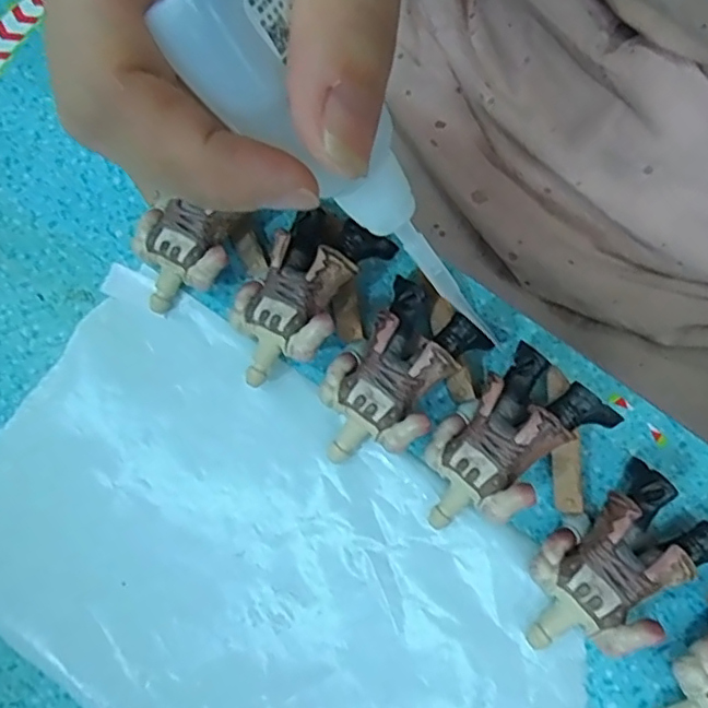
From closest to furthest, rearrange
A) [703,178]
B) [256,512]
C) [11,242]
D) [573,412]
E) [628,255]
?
[573,412]
[256,512]
[11,242]
[703,178]
[628,255]

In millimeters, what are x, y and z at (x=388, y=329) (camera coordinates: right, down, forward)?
(10, -7, 195)

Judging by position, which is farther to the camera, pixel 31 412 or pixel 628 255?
pixel 628 255

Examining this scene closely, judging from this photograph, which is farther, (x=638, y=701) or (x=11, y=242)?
(x=11, y=242)

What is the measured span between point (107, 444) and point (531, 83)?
262 mm

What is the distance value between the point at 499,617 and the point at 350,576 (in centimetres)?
4.7

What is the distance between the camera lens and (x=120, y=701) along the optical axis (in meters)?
0.193

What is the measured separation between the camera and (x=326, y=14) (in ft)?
0.367

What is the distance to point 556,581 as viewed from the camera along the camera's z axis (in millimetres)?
182

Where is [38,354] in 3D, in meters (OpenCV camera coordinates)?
(-0.107, 0.000, 0.217)

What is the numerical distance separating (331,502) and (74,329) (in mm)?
105

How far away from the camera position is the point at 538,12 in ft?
0.994

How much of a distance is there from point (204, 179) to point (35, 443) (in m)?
0.138

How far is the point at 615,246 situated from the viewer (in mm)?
340

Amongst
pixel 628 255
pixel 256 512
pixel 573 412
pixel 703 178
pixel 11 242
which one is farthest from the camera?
pixel 628 255

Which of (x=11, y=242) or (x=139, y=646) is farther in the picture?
(x=11, y=242)

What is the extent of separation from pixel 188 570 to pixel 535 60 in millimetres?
281

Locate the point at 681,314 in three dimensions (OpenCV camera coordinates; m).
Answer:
(0.167, -0.020, 0.327)

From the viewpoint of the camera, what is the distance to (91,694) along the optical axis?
194mm

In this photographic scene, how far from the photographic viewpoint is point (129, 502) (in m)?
0.204

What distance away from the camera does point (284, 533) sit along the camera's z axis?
203 mm

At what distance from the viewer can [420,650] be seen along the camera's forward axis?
0.640 feet
